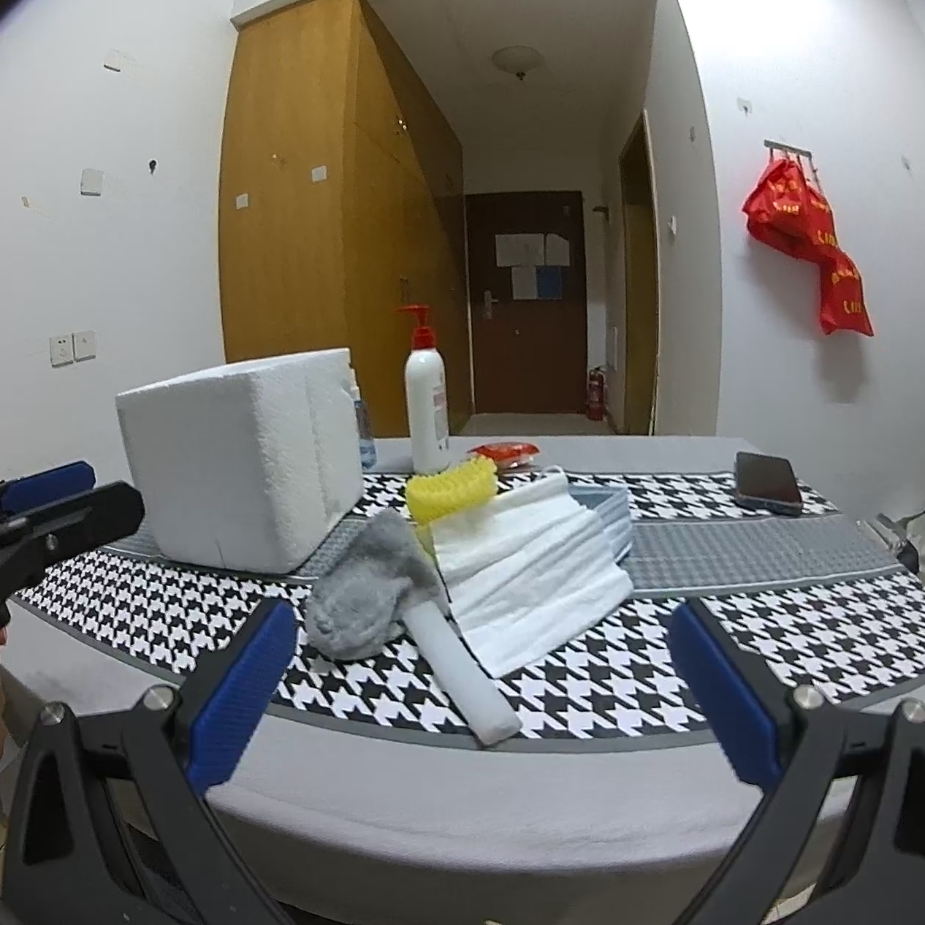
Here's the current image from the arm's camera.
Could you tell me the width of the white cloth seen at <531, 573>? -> 11.3 cm
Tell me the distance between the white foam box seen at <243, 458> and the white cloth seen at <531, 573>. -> 21.6 cm
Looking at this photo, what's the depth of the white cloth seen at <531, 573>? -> 27.8 cm
